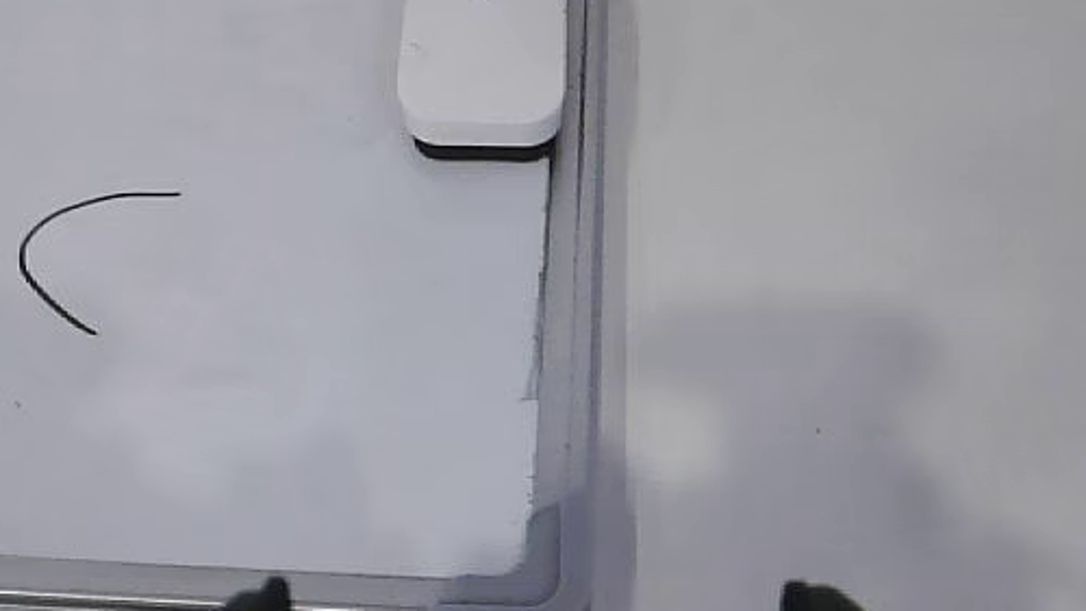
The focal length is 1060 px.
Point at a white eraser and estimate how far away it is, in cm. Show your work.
Location: (483, 55)
Opposite edges: (400, 51), (565, 51)
Size in the image = 565 - 400 = 165 px
Real size ~ 6.2 cm
Depth = focal length * real size / size in the image = 1060 * 6.2 / 165 = 39.8 cm
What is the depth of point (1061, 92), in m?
0.435
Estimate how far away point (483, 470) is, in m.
0.342
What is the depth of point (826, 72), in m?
0.443
